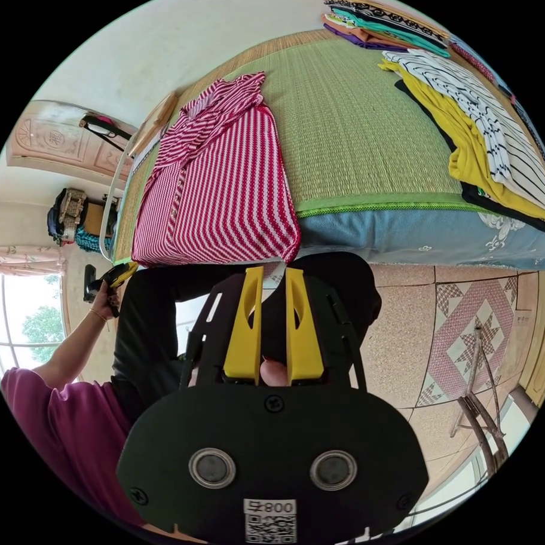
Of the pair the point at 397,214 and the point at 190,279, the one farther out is the point at 190,279.
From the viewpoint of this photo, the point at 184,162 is 416 mm away.
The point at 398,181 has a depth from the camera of 180 mm.
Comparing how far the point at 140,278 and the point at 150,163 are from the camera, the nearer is the point at 140,278.
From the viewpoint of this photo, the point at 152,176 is 539 mm away.
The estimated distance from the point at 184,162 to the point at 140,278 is 419 mm.
